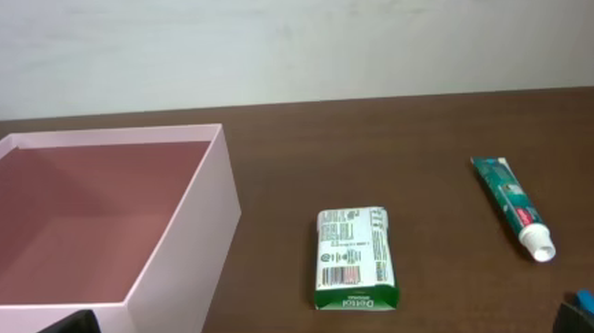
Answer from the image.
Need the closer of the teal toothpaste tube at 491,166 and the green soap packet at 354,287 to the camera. The green soap packet
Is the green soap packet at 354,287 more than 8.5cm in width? Nope
